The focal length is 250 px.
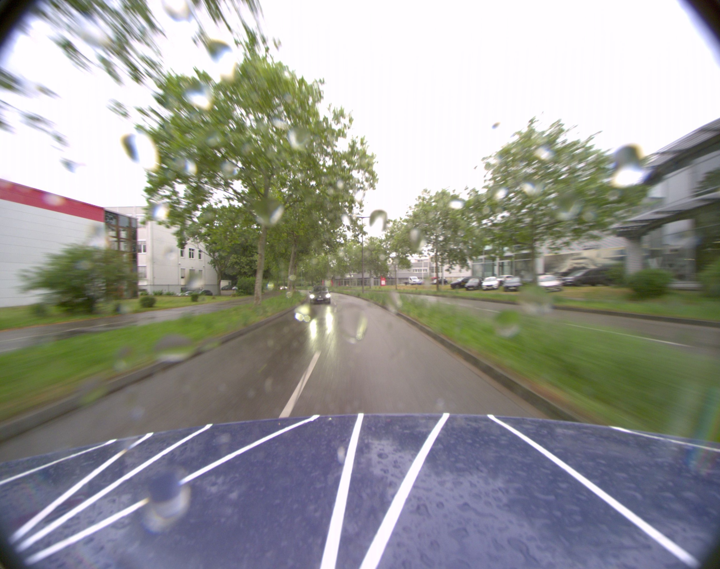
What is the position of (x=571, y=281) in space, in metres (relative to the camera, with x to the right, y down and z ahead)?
(21.13, -0.55, 25.43)

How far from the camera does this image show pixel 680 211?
16.2m

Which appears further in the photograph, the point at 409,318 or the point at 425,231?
the point at 425,231

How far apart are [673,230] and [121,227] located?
49.4 metres

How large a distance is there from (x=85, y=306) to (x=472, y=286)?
118 ft

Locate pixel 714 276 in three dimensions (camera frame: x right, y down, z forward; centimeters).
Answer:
(1575, -50, 1129)

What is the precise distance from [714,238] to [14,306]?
5533cm

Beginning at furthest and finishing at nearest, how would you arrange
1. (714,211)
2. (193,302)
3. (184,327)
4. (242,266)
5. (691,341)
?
1. (242,266)
2. (193,302)
3. (714,211)
4. (184,327)
5. (691,341)

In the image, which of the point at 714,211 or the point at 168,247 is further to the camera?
the point at 168,247

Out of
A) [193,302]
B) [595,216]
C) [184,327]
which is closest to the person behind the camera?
[184,327]

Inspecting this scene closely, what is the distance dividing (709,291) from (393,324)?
49.1 feet

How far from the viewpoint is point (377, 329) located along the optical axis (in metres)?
9.31

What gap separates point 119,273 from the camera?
13.9 metres

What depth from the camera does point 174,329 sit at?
9.10 meters

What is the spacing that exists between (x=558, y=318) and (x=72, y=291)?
21685 millimetres

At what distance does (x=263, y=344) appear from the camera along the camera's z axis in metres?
7.68

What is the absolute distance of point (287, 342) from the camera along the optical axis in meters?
7.74

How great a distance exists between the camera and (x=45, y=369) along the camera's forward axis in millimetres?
5062

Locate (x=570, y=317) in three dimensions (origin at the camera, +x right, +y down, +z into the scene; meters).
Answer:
(9.00, 1.28, 10.91)

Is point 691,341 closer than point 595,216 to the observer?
Yes

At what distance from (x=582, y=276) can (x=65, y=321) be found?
3807 cm

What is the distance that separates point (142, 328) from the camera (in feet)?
30.1

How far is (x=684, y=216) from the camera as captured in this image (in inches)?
648
